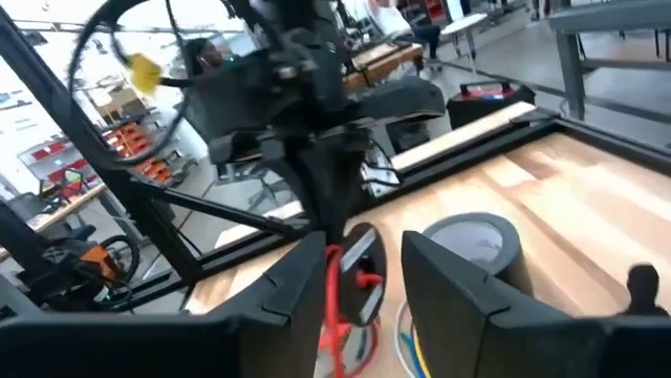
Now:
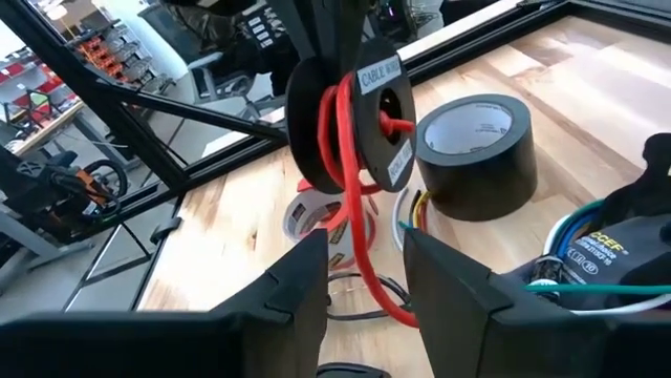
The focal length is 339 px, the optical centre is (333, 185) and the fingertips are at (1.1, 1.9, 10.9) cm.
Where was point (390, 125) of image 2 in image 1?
[364, 280]
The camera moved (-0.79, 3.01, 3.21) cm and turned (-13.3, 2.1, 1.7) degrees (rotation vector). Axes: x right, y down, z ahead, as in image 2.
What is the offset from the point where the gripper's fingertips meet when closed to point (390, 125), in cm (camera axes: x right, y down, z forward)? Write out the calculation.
Match in image 1: (364, 280)
Lens distortion: small
With the camera's turn undone = (364, 280) rotated by (13.3, -2.1, -1.7) degrees = (352, 198)
Disparity in y = 198 - 125 = 73 px
Pixels from centre = 198 - 185 = 13 px
Depth = (focal length * move down - pixels from centre * move ahead) / disparity = (339 * 3.01 - 13 * 3.21) / 73 = (1020.39 - 41.73) / 73 = 978.66 / 73 = 13.4 cm
Right of the camera = (x - centre x) * depth / focal length = (390 - 333) * 13.4 / 339 = 2.3 cm
Down from the camera = (y - centre y) * depth / focal length = (125 - 185) * 13.4 / 339 = -2.4 cm
From the fingertips = (right, down, depth) - fingertips = (2.3, -2.4, 13.4) - (1.1, 1.9, 10.9) = (1.2, -4.3, 2.5) cm
Would closing now pinch that exact spot? no
